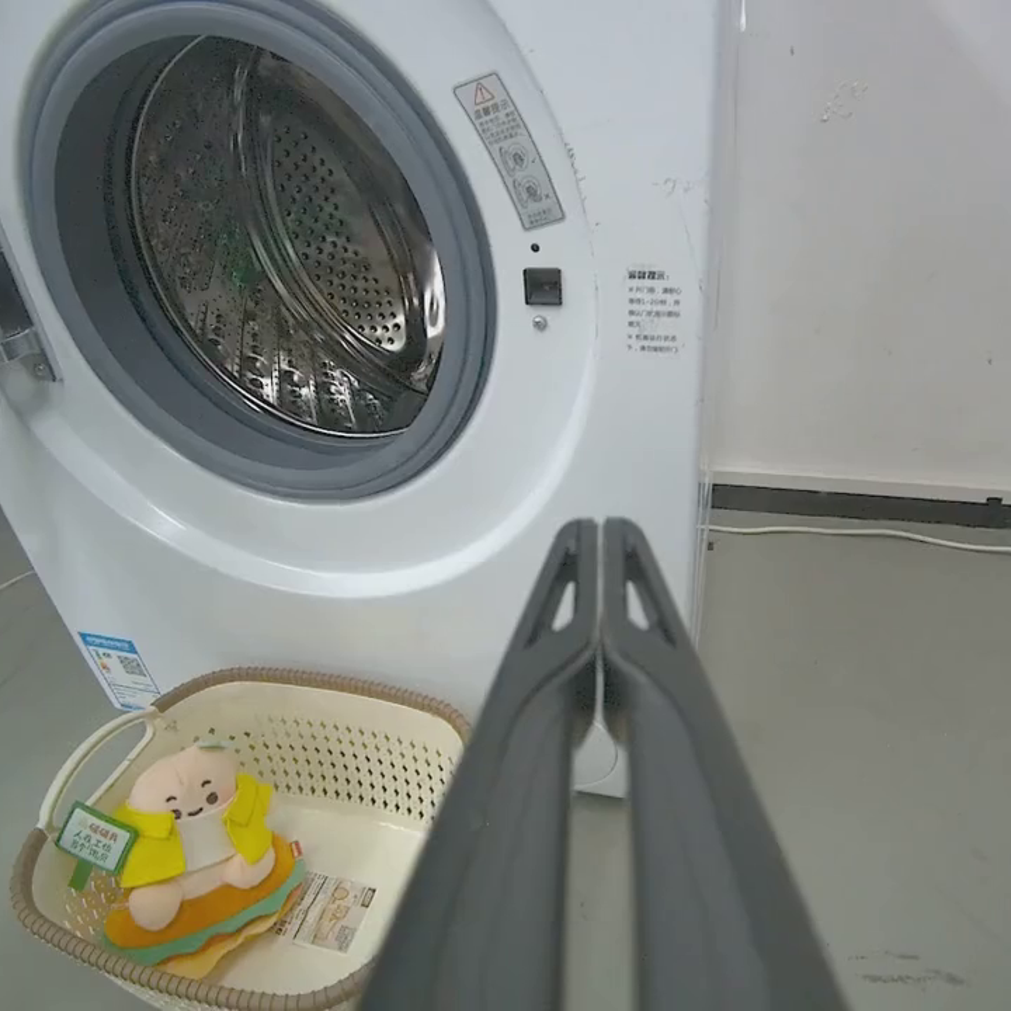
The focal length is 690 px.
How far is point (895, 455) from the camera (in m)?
0.932
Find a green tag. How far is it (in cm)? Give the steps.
Pixel: (97, 840)
Opposite edges: (58, 835), (121, 867)
Apparent size = √((121 − 58)² + (867 − 835)²) = 71 px
Real size ≈ 5.0 cm
Depth = focal length × real size / apparent size = 690 × 5.0 / 71 = 48.6 cm
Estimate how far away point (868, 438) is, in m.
0.930
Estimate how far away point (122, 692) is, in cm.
70.2
